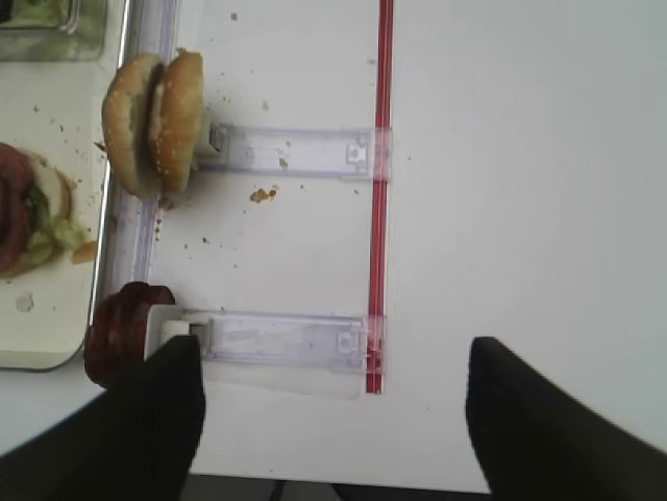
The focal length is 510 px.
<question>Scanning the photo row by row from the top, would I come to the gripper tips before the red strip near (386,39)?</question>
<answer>no</answer>
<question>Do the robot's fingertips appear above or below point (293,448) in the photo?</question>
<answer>above</answer>
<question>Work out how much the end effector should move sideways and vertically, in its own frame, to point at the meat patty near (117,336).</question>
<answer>left 4.8 in, then down 3.4 in</answer>
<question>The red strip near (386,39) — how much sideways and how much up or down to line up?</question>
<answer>right 1.5 in, then up 2.7 in</answer>
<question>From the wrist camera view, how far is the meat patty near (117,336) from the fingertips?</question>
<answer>approx. 8.3 in</answer>
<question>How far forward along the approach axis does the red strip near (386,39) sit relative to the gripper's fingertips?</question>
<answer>approx. 12.0 in</answer>
